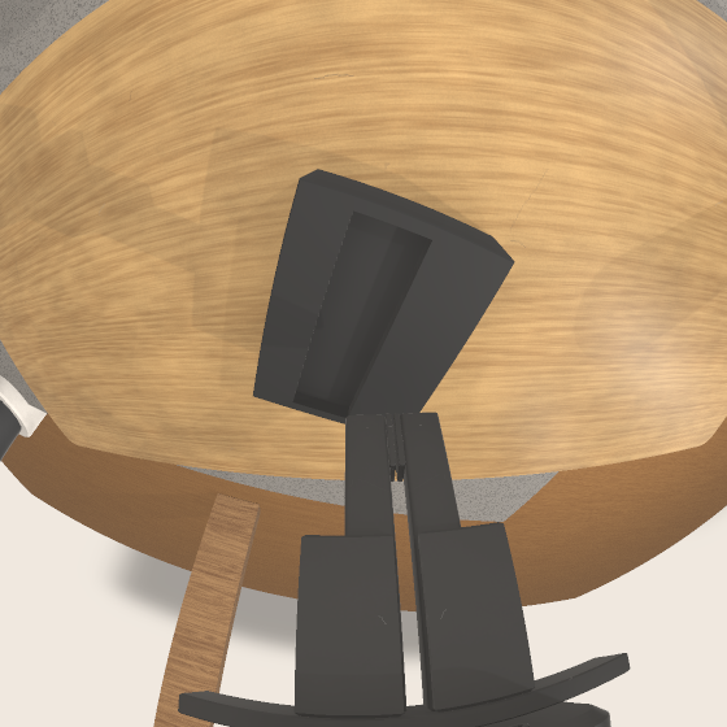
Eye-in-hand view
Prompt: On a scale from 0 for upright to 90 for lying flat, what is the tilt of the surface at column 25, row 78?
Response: 89°

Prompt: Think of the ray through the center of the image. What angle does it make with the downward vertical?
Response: 39°

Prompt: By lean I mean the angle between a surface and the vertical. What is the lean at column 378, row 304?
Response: 90°

